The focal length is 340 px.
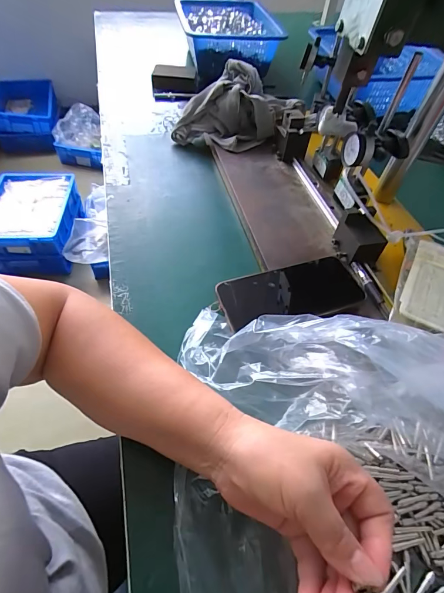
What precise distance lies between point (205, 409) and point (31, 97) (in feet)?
9.17

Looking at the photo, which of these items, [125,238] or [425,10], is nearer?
[425,10]

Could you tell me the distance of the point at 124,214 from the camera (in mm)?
504

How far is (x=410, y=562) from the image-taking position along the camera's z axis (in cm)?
26.1

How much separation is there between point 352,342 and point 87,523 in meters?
0.37

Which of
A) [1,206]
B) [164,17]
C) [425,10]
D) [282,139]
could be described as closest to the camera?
[425,10]

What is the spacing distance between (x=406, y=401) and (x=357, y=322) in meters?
0.09

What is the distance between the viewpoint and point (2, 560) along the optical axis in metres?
0.20

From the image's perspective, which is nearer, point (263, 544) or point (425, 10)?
point (263, 544)

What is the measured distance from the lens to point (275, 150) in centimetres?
58.7

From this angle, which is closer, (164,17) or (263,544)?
(263,544)

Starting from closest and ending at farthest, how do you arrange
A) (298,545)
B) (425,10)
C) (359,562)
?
(359,562) → (298,545) → (425,10)

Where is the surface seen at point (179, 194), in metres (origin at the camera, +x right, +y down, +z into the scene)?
(-0.068, -0.161, 0.543)

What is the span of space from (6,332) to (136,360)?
0.10m

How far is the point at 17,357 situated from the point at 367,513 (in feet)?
0.90

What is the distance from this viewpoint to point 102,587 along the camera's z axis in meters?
0.38

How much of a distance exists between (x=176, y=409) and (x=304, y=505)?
105 millimetres

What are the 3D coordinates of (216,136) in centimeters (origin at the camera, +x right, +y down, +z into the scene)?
(-1.0, -28.2, 60.4)

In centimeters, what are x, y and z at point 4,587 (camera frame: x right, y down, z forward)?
(-12.9, 17.2, 20.1)

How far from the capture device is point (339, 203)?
1.701ft

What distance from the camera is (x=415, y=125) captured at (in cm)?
44.1

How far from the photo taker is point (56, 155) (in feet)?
6.34

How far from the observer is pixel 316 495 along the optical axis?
20.7cm
